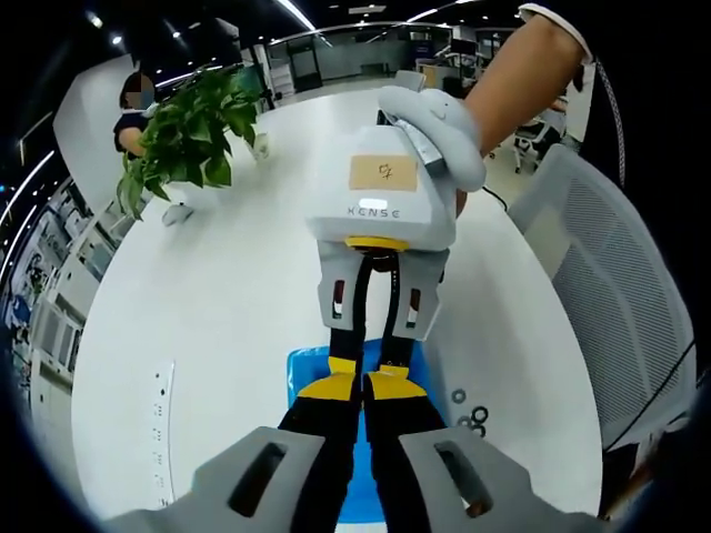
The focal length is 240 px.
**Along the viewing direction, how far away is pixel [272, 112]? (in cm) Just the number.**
119

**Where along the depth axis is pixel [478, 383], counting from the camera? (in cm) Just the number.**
20

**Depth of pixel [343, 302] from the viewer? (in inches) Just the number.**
6

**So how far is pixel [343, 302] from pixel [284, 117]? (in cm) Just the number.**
124

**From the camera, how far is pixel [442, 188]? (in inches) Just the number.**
4

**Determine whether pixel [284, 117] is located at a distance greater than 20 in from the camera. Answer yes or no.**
Yes

